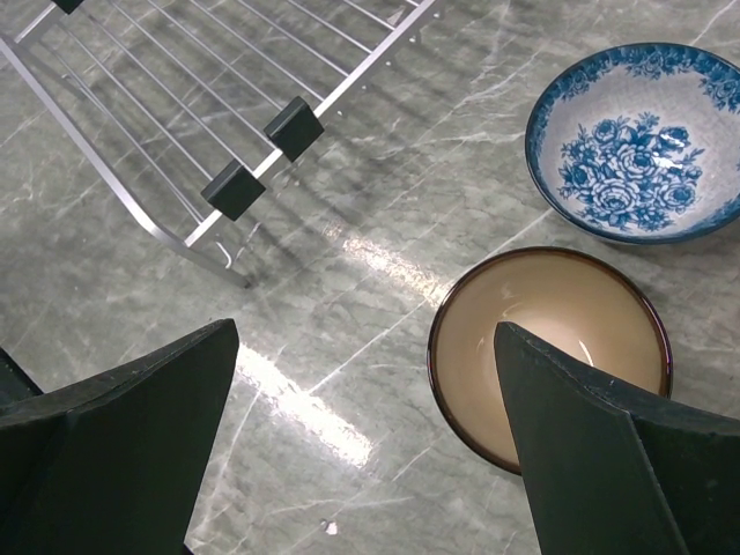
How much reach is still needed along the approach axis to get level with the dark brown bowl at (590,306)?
6.0 cm.

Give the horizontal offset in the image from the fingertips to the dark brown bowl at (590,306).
Right: 11.6 cm.

